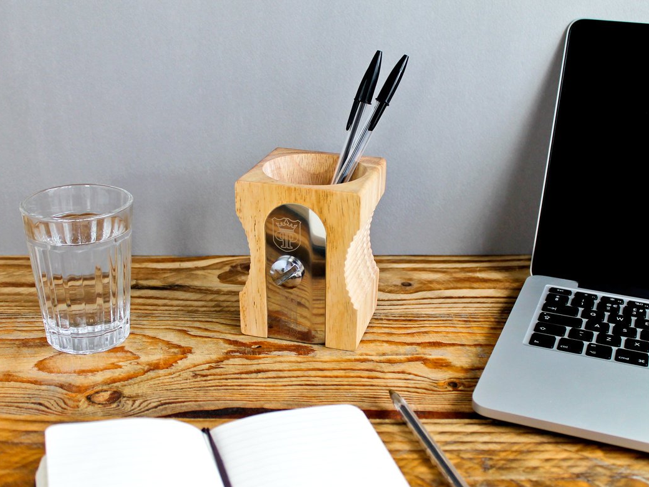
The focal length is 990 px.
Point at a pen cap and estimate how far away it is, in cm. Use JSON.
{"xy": [366, 86], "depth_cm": 58.7}
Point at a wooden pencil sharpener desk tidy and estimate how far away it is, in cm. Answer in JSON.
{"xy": [308, 248], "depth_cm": 57.4}
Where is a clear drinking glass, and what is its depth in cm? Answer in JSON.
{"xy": [81, 264], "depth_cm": 57.1}
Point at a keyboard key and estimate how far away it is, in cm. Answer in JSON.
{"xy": [560, 319], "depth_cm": 58.9}
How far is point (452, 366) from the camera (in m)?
0.574
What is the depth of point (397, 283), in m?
0.674
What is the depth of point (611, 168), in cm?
62.4
